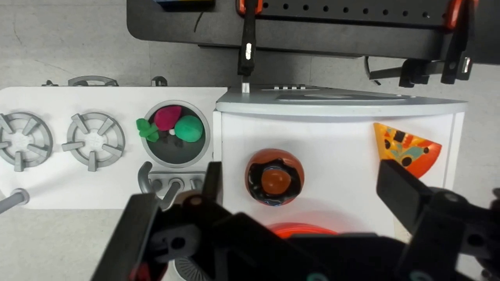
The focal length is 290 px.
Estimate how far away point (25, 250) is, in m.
1.25
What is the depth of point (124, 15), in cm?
104.7
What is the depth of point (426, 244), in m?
0.08
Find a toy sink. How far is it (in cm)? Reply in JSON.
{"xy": [175, 150], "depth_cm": 72.0}
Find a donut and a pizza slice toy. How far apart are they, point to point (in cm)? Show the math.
Donut: at (275, 179), depth ≈ 28.2 cm
Pizza slice toy: at (408, 150), depth ≈ 28.6 cm
Gap in the image plane ≈ 13.5 cm
Depth gap = 28.6 − 28.2 = 0.4 cm
Total distance = √(gap in the image plane² + depth gap²) = √(13.5² + 0.4²) = 13.5 cm
